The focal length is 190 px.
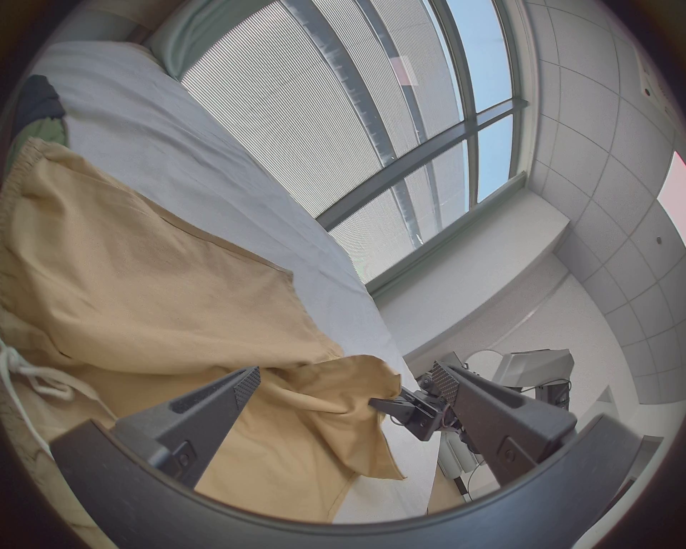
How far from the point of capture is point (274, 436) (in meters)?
0.151

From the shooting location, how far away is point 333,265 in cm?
89.2

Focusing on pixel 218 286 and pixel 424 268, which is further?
pixel 424 268

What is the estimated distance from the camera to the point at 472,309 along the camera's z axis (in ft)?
5.369

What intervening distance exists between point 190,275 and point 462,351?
271.5cm

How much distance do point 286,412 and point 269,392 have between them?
4.6 cm

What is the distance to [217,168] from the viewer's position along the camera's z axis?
38.8 centimetres

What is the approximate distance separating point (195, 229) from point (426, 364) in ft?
8.705

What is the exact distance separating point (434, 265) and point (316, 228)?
148.2cm

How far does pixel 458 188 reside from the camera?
162.6 centimetres

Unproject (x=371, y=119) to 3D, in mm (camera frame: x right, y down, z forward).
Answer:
(186, -1011, 978)

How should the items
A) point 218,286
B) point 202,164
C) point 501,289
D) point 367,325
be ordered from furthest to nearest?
point 501,289 → point 367,325 → point 202,164 → point 218,286

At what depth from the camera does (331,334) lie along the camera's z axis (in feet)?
1.385

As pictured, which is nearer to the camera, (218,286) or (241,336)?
(241,336)

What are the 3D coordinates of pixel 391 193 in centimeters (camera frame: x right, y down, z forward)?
(39.4, -65.4, 139.4)

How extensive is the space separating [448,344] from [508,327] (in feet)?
2.795

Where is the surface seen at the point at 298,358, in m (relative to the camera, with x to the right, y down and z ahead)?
(-0.053, 0.099, 0.206)

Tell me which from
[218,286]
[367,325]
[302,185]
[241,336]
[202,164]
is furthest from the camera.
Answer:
[302,185]

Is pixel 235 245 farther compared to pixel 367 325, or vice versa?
pixel 367 325

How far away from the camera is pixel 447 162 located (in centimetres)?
134.6

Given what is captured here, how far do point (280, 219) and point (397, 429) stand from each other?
722mm

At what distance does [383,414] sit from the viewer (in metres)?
0.224

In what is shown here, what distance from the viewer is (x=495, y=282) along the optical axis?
1.596m
